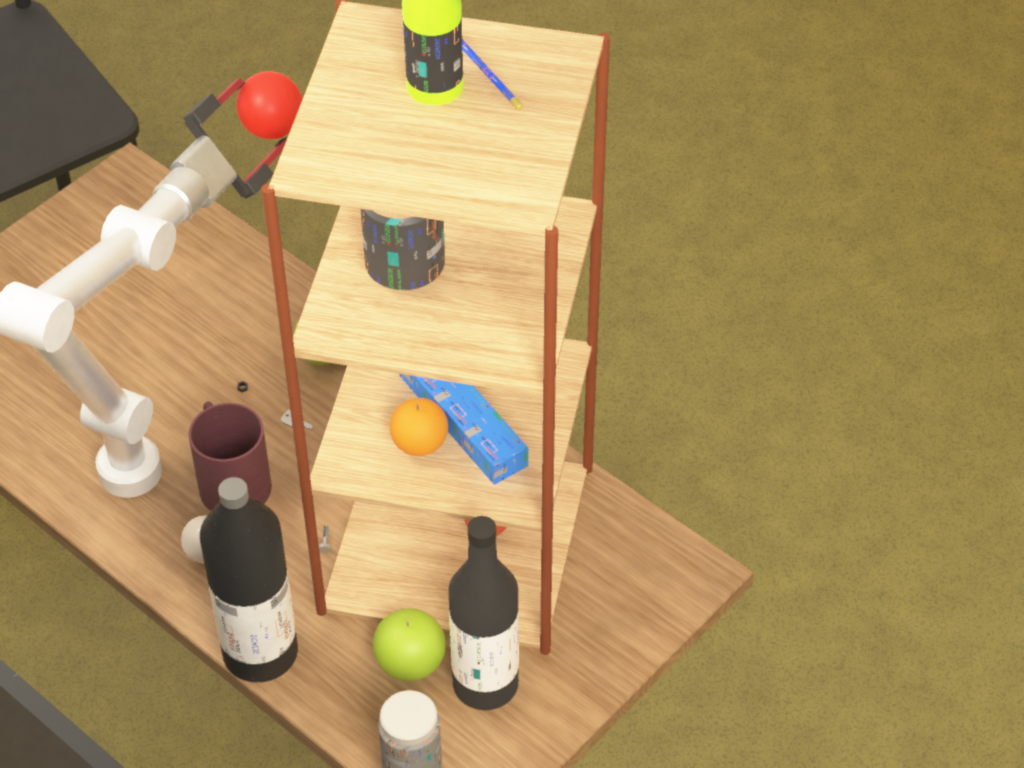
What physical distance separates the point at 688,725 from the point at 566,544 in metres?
0.935

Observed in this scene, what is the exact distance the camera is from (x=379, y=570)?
2.588 m

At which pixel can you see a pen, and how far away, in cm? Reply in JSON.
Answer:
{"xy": [491, 76], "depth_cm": 210.7}

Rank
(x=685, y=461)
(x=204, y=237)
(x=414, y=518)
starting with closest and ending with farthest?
(x=414, y=518) → (x=204, y=237) → (x=685, y=461)

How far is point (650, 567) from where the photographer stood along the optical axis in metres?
2.600

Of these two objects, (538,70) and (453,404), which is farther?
(453,404)

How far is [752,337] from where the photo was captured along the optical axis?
3.971 meters

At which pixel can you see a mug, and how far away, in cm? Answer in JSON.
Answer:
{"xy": [229, 442], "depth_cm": 267.5}

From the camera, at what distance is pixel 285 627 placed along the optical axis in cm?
245.0

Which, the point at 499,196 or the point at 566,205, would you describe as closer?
the point at 499,196

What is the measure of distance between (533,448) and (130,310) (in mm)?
714

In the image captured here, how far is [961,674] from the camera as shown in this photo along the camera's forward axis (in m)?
3.511

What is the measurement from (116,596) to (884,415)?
136.8 centimetres

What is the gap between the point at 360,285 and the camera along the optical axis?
7.400ft

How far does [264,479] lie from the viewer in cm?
263.4

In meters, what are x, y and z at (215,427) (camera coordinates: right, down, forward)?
(-0.360, 0.053, 2.645)

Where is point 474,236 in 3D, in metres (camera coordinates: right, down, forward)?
(-0.040, -0.156, 2.299)

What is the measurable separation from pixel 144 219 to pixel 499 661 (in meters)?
0.642

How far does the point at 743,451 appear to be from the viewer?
12.478 ft
